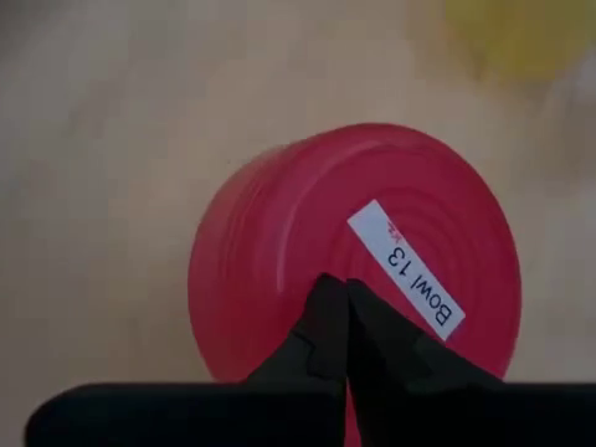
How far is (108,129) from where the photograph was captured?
0.124m

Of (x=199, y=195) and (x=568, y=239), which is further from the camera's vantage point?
(x=568, y=239)

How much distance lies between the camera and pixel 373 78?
6.38 inches

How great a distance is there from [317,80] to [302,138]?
0.025 m

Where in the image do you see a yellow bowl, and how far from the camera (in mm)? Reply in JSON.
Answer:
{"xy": [530, 25], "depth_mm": 201}

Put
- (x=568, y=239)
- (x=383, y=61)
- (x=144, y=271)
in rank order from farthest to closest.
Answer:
(x=568, y=239) > (x=383, y=61) > (x=144, y=271)

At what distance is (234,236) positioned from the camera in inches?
4.23

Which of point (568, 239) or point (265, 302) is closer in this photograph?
point (265, 302)

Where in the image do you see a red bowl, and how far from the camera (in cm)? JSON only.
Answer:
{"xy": [369, 248], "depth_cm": 10.9}

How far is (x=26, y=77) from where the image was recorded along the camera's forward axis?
11.8cm

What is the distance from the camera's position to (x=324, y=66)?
0.155 meters

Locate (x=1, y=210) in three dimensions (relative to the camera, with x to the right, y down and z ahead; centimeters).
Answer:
(-8.1, -0.4, 11.1)

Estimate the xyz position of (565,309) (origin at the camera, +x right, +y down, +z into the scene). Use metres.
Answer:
(0.125, 0.040, 0.181)

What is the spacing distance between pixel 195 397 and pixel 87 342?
9.5 cm

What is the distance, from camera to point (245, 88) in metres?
0.142

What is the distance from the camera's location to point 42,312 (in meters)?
0.111

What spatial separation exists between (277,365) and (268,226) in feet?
0.151

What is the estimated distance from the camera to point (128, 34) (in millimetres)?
130

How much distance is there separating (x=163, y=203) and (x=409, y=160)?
0.076 m
